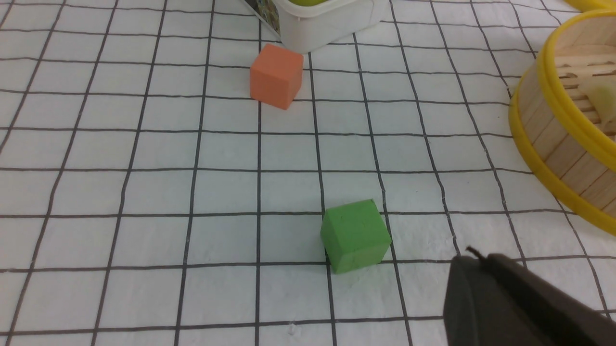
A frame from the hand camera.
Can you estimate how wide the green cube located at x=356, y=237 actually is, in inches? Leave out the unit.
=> 1.8
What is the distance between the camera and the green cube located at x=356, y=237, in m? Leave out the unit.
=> 0.280
